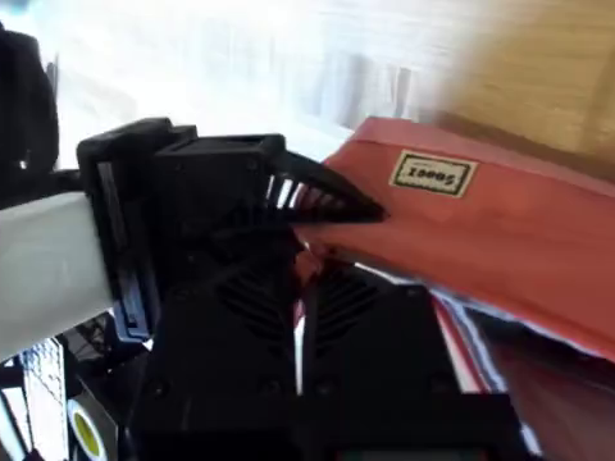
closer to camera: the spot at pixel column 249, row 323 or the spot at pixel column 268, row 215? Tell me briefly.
That would be the spot at pixel column 249, row 323.
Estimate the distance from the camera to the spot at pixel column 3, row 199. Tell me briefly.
Depth: 21.8 centimeters.
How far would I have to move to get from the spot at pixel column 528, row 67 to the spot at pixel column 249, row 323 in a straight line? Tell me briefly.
My estimate is 19.7 centimeters.
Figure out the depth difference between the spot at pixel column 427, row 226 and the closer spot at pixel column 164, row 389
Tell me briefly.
My estimate is 10.7 centimeters.
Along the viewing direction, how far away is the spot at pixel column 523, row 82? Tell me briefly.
The depth is 24.1 centimeters.
